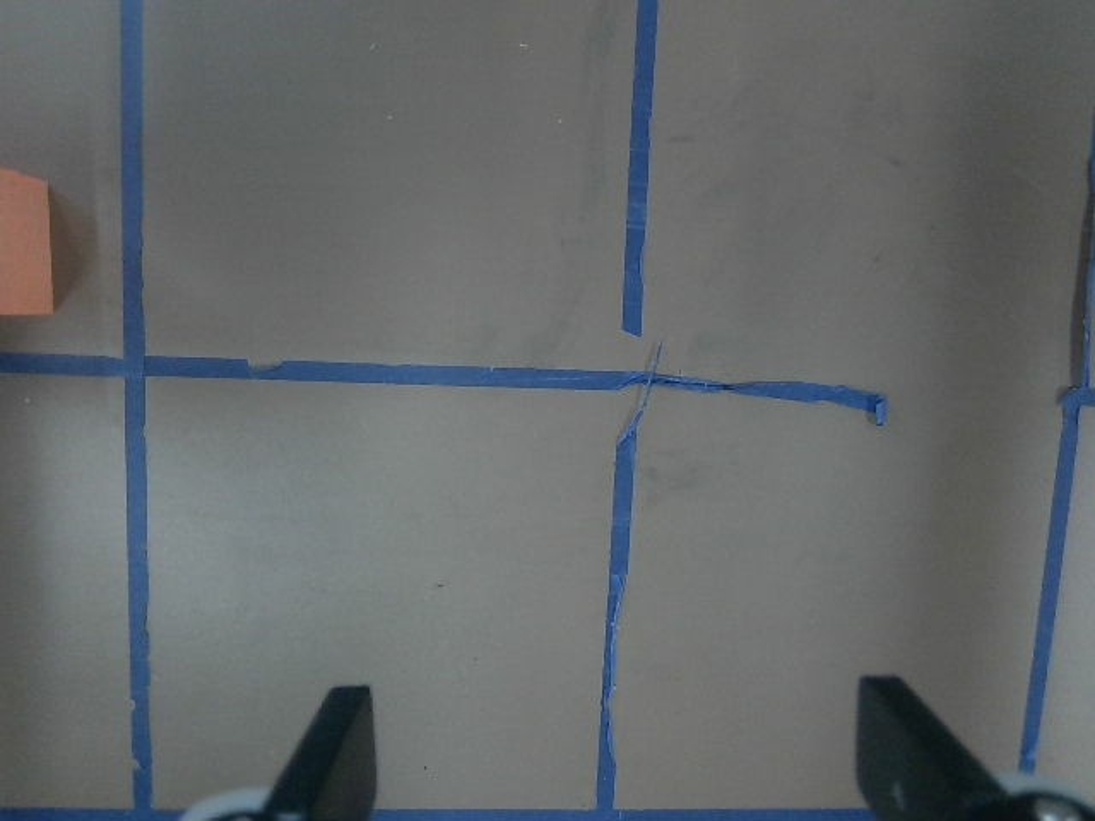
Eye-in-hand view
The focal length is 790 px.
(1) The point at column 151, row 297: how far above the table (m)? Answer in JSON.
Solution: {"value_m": 0.000}
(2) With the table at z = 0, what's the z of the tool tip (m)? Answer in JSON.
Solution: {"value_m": 0.250}
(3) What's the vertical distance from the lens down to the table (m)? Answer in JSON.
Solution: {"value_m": 0.401}
